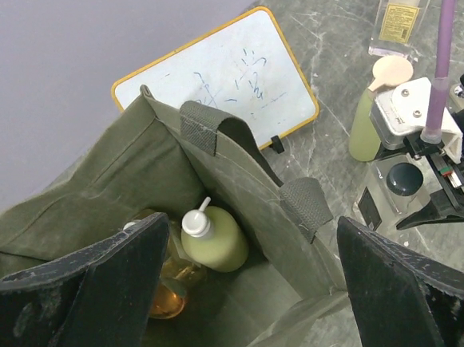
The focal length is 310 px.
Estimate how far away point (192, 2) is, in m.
0.618
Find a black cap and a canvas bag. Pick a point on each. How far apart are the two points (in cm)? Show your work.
Black cap: pixel (405, 179), depth ≈ 32.8 cm
Canvas bag: pixel (164, 156), depth ≈ 35.0 cm
Difference across the image ≈ 26.1 cm
Depth difference = 35.0 - 32.8 = 2.2 cm
Total distance = sqrt(difference across the image^2 + depth difference^2) = sqrt(26.1^2 + 2.2^2) = 26.2 cm
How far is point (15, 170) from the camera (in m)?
0.556
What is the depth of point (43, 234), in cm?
29.2
